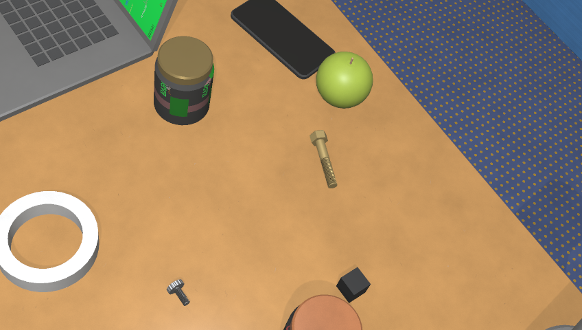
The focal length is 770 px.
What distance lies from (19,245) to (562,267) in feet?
4.140

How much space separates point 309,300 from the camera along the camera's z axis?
0.746m

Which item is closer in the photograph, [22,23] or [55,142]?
[55,142]

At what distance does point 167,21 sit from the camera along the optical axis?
37.34 inches

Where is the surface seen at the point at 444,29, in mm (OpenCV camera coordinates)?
(405, -356, 2026)

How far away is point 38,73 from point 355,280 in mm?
454

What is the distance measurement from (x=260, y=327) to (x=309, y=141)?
252 mm

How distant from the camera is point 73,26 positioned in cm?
97.6

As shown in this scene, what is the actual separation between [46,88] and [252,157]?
26.0cm

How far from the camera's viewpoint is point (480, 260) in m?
0.912

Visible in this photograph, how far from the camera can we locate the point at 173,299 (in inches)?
32.39

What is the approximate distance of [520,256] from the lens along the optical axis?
3.033ft

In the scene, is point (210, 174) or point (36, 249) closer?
point (36, 249)

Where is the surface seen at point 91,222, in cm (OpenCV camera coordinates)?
(-21.5, 6.2, 82.7)

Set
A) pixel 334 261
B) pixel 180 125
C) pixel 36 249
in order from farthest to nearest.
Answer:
pixel 180 125, pixel 334 261, pixel 36 249

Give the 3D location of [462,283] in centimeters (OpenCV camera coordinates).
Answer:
(20.0, 13.8, 89.2)

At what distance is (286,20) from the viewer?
1.048m

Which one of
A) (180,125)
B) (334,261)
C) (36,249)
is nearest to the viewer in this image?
(36,249)

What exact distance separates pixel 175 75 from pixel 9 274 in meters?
0.275

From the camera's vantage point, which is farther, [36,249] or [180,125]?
[180,125]

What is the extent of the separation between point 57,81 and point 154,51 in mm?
127

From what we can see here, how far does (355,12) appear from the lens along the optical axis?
6.571 feet

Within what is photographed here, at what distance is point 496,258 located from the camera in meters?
0.918
